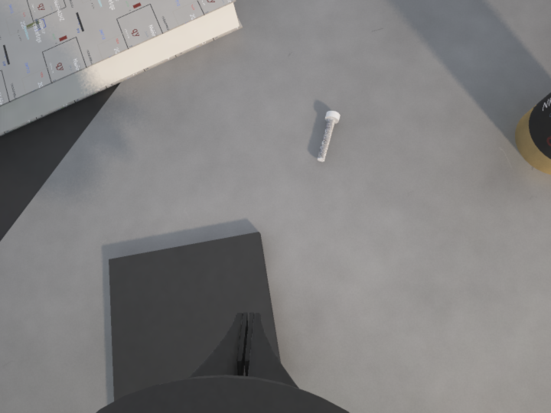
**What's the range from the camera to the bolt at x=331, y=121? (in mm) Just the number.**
235

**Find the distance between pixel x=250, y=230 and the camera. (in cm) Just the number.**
22.9

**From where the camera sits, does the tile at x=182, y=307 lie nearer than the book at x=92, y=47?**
yes

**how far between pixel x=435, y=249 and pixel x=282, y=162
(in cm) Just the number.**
11.2

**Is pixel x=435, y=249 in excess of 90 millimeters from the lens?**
yes

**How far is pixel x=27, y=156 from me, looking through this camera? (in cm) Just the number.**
26.1

